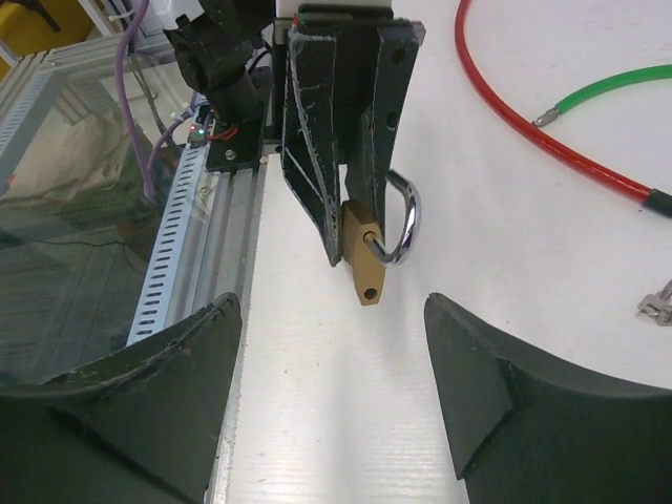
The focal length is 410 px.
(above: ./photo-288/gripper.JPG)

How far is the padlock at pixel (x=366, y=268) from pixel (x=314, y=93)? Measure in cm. 9.2
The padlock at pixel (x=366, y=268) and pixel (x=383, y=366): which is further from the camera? pixel (x=383, y=366)
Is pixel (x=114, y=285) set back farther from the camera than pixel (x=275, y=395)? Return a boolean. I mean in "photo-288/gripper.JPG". True
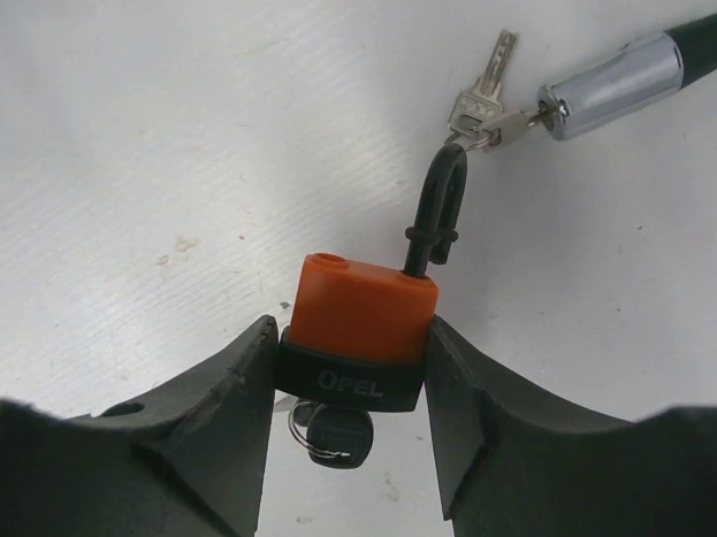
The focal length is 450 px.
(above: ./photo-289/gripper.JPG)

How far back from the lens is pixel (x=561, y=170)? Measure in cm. 17.3
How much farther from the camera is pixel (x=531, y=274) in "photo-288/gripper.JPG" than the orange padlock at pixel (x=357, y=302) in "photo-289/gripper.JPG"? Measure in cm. 22.0
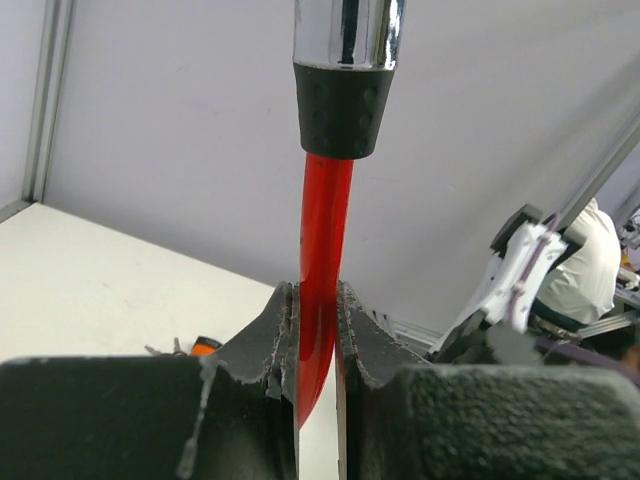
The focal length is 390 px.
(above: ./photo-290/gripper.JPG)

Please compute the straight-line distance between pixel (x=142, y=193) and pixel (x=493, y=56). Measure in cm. 71.3
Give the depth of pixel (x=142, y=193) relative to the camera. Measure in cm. 78.9
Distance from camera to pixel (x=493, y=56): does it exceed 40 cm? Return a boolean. True
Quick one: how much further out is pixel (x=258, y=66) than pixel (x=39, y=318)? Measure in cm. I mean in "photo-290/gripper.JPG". 15.6
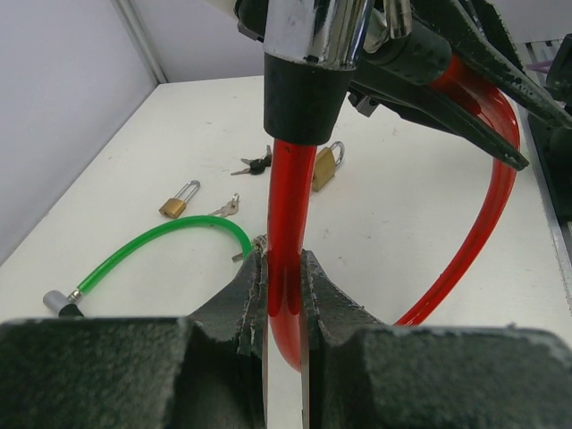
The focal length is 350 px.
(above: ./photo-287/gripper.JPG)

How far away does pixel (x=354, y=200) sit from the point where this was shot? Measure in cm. 44.7
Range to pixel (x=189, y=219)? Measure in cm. 47.5
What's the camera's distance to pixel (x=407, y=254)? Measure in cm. 38.1
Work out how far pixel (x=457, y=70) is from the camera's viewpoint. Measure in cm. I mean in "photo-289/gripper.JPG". 17.1
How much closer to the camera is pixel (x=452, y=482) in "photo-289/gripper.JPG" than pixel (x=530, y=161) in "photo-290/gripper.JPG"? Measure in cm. 68.7
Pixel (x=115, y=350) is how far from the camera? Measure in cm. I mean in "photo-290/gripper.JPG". 54.6
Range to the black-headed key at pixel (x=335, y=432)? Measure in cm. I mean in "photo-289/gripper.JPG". 14.4
